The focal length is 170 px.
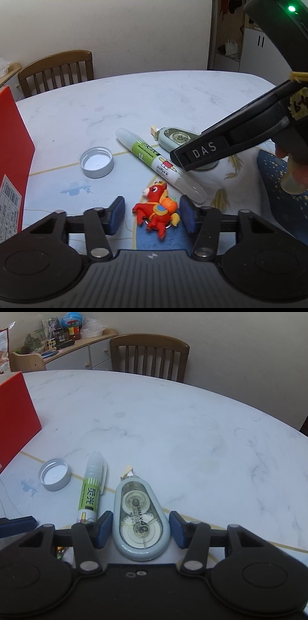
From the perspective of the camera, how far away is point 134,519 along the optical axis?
135 mm

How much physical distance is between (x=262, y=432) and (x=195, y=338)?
79.8 centimetres

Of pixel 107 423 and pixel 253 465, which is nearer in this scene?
pixel 253 465

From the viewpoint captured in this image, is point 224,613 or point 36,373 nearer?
point 224,613

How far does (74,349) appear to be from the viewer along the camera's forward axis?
23.14 inches

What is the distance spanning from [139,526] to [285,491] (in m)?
0.21

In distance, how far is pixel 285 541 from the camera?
0.499 feet

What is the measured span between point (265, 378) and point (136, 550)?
108.5 cm

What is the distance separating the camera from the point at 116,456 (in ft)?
0.71

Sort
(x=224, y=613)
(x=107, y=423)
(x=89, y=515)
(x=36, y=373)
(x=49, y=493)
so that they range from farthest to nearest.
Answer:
(x=36, y=373)
(x=107, y=423)
(x=49, y=493)
(x=89, y=515)
(x=224, y=613)

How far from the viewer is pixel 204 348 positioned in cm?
78.8

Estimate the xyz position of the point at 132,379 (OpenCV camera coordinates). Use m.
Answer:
(-0.046, -0.202, 0.372)

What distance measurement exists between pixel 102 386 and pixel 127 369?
2.425ft

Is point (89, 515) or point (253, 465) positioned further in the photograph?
point (253, 465)

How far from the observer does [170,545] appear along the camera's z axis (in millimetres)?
142

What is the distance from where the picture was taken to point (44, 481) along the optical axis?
7.05 inches

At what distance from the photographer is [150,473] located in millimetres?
203

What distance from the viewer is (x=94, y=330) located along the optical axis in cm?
75.0

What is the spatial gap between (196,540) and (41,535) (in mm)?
79

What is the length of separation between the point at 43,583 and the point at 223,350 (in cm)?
106.9

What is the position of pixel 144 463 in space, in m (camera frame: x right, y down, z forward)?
(-0.011, -0.003, 0.213)

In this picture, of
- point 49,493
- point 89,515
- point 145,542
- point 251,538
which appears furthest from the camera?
point 49,493

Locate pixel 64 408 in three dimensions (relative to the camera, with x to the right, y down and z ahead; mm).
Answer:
(-167, -110, 290)
